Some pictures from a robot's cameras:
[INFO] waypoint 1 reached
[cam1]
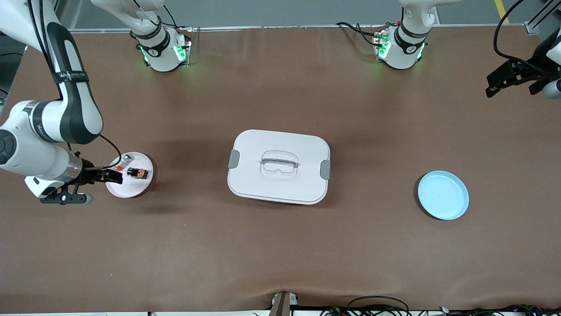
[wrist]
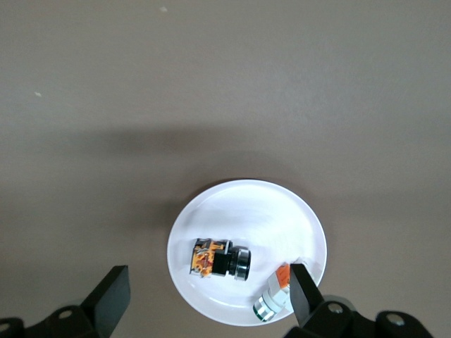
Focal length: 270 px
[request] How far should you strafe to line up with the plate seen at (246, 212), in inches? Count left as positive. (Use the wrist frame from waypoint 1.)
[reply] -1.4
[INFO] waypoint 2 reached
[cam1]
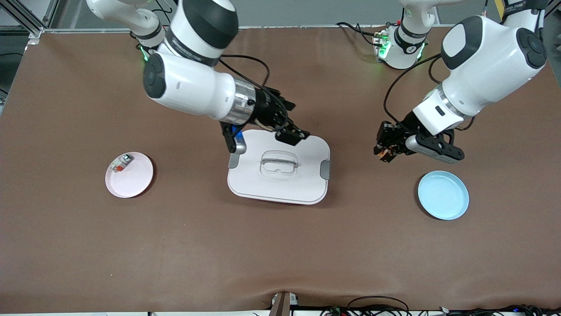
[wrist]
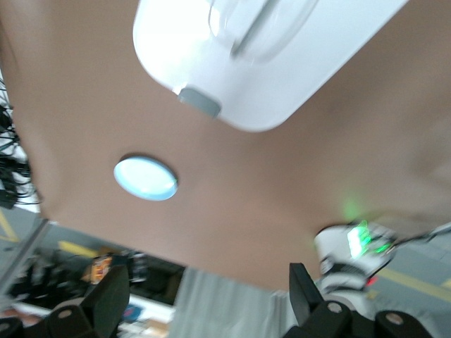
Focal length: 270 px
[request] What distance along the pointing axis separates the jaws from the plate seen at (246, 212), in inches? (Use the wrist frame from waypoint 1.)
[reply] 6.2
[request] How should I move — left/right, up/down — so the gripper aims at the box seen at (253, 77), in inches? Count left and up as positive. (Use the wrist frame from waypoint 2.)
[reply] (-1.9, 6.3)
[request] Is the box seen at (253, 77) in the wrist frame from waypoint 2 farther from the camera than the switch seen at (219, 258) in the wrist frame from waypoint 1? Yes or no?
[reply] Yes
